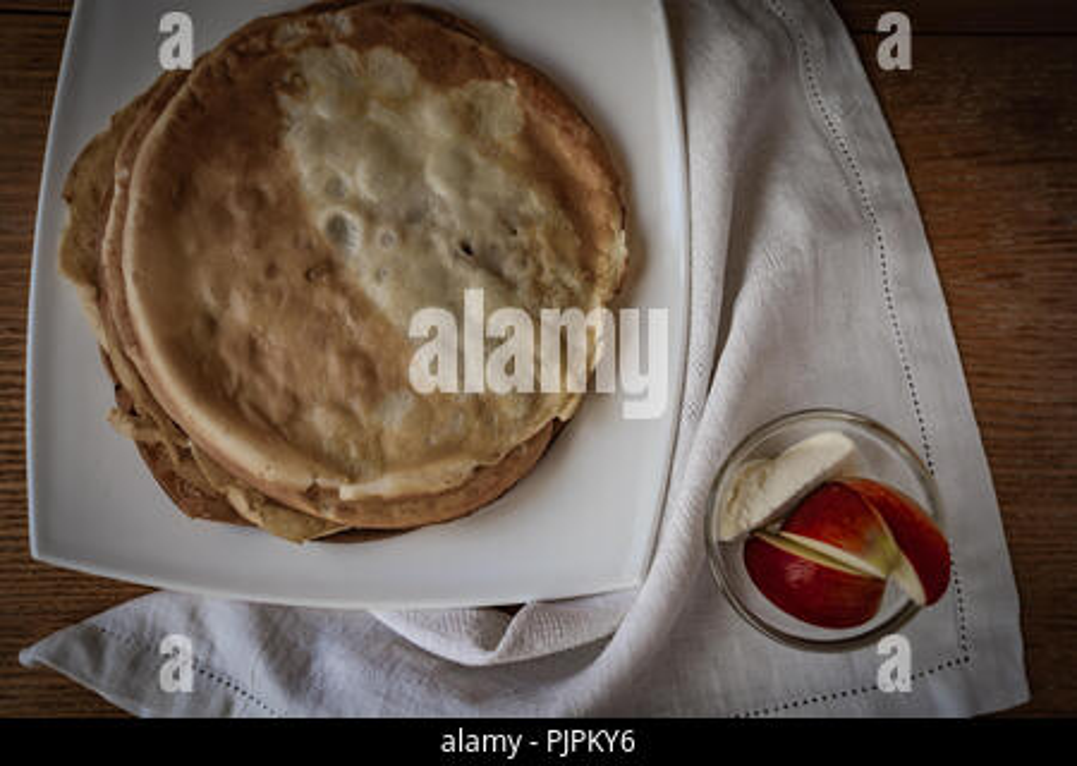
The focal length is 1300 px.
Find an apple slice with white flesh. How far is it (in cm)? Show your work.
Pixel: (812, 582)
Endpoints: (745, 554), (877, 611)
Size in the image = sqrt((877 - 745)^2 + (611 - 554)^2) = 144 px
Physical size ≈ 5.5 cm
Distance from the camera = focal length * physical size / size in the image = 1300 * 5.5 / 144 = 49.7 cm
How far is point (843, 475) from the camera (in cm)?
52.2
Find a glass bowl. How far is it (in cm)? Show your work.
Pixel: (867, 465)
Endpoints: (776, 640), (860, 415)
Size in the image = sqrt((860 - 776)^2 + (640 - 415)^2) = 240 px
Physical size ≈ 9.6 cm
Distance from the camera = focal length * physical size / size in the image = 1300 * 9.6 / 240 = 52.0 cm
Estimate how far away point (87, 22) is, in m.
0.532
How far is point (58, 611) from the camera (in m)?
0.556
